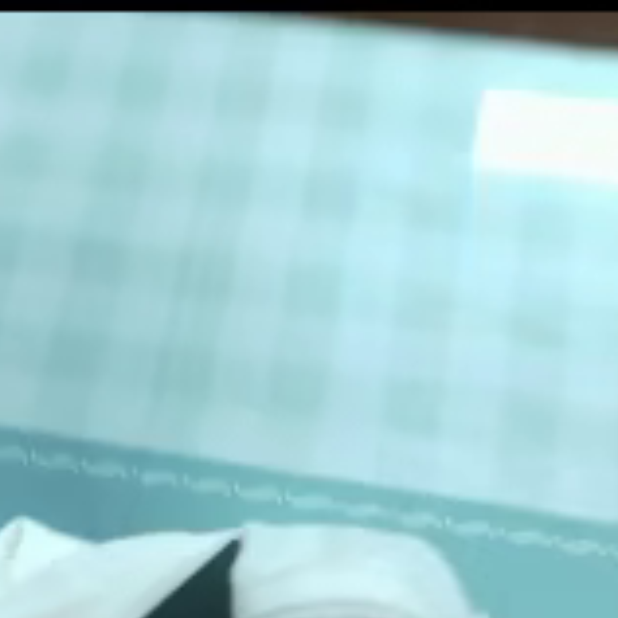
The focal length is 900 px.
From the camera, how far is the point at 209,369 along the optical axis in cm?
61.4

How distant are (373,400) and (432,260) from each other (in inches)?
4.44

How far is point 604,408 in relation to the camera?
0.611 m

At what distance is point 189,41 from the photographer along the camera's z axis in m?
0.708

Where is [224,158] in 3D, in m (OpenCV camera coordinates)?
(-0.063, -0.112, 0.676)

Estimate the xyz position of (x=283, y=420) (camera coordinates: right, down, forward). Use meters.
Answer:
(-0.017, 0.075, 0.603)

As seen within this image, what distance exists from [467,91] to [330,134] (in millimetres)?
108

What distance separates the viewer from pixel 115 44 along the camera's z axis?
2.322 ft

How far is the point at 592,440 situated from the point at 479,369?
0.283 feet

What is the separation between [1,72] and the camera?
2.288ft

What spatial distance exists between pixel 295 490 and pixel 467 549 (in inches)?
4.58

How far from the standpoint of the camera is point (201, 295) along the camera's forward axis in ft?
2.079

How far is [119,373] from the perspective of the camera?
0.611 m

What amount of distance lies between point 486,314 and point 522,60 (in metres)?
0.206

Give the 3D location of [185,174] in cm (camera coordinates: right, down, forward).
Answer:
(-9.1, -10.0, 66.9)

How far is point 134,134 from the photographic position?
680mm

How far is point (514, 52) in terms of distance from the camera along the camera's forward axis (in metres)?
0.710

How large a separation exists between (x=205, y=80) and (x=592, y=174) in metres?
0.295
